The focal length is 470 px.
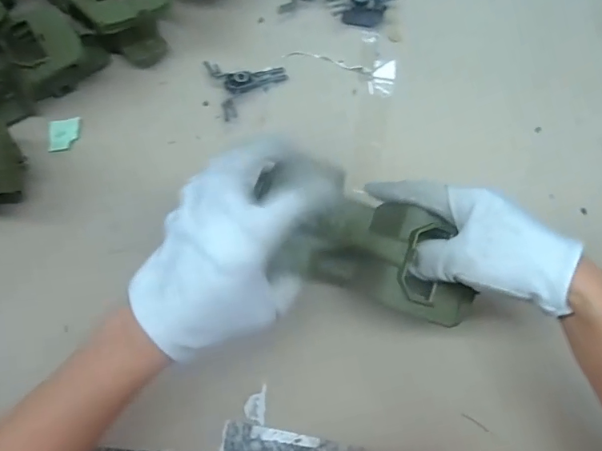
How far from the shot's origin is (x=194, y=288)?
0.288 m

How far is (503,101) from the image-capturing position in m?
0.473

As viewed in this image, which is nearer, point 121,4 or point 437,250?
point 437,250

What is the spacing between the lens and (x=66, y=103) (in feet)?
1.538

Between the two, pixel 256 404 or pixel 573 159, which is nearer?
pixel 256 404

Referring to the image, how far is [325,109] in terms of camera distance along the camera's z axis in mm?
477

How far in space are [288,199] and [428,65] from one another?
291 mm

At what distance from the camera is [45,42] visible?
0.429 meters

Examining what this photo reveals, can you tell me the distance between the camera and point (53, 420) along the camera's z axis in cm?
28.2

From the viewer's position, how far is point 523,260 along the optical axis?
293mm

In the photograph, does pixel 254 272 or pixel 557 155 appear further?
pixel 557 155

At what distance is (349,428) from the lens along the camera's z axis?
448 millimetres

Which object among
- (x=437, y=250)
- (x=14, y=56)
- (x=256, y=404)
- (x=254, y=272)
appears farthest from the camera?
(x=14, y=56)

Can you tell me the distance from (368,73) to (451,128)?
102mm

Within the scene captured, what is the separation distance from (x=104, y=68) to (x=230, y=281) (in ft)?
1.069

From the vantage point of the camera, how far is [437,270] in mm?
318

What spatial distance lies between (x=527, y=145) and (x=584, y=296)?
8.57 inches

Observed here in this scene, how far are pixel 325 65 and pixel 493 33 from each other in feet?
0.616

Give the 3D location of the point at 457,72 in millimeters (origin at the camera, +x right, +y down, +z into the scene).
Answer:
(165, -162, 489)

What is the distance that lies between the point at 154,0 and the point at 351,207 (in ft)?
0.947

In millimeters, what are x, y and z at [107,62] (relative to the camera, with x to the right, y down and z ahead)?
(-202, -170, 489)

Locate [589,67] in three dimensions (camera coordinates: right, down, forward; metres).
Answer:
(0.301, -0.165, 0.480)

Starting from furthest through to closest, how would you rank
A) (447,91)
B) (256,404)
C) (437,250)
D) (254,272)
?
(447,91), (256,404), (437,250), (254,272)
